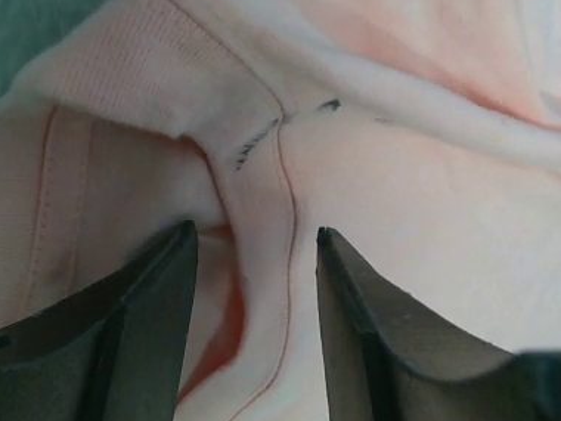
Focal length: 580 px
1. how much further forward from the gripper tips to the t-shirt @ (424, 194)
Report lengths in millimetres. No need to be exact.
roughly 42 millimeters
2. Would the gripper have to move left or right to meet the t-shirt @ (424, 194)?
right
